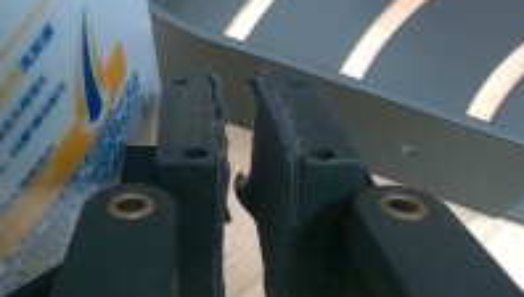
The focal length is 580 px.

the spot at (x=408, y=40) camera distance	0.201 m
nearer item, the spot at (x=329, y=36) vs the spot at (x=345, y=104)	the spot at (x=345, y=104)
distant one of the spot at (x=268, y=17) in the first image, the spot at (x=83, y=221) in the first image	the spot at (x=268, y=17) in the first image
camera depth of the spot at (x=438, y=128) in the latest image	0.148 m
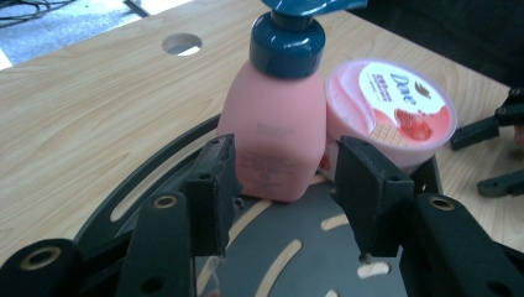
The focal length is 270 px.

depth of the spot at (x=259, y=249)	0.195 m
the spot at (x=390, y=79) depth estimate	0.210 m
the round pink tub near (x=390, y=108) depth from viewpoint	0.191 m
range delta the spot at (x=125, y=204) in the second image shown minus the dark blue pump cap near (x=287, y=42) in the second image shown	0.070 m
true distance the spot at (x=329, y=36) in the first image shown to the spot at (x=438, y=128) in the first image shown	0.065 m
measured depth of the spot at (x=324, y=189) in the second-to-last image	0.081 m
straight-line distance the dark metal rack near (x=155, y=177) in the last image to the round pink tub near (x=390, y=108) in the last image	0.186 m
